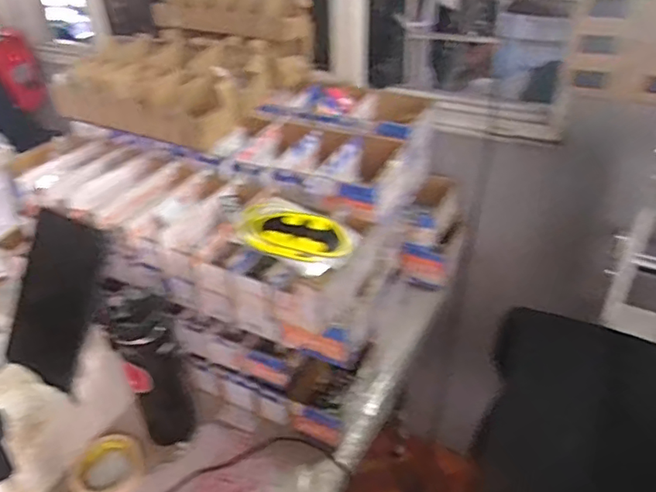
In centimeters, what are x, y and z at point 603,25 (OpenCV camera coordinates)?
(41.9, -33.8, 84.9)

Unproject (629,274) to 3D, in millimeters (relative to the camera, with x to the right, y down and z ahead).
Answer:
(457, 43, 860)

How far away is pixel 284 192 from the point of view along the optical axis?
80.7 centimetres

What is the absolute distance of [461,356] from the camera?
48.96 inches

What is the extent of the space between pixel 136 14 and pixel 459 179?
1196 millimetres

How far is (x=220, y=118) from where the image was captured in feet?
2.91

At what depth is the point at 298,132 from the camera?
969mm

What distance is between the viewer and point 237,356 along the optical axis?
0.80 meters

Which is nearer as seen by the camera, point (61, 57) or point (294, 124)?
point (294, 124)

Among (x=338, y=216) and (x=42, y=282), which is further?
(x=42, y=282)

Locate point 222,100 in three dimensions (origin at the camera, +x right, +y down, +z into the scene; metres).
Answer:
(-0.175, -0.239, 0.873)

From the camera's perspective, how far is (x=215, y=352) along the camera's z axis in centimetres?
81.9

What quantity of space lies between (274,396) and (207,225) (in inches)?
10.62

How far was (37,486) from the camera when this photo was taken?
73.4cm

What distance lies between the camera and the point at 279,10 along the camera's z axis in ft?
3.36

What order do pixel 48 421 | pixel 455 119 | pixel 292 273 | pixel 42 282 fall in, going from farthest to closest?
pixel 455 119, pixel 42 282, pixel 48 421, pixel 292 273

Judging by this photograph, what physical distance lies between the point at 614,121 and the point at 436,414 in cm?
77.1

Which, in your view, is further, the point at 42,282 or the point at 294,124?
the point at 294,124

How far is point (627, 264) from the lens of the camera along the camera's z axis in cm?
86.5

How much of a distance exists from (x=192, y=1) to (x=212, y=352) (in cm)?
70.4

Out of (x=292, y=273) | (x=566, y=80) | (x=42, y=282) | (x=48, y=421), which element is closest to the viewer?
(x=292, y=273)

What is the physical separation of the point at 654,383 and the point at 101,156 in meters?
0.93

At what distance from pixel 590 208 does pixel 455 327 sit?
370 mm
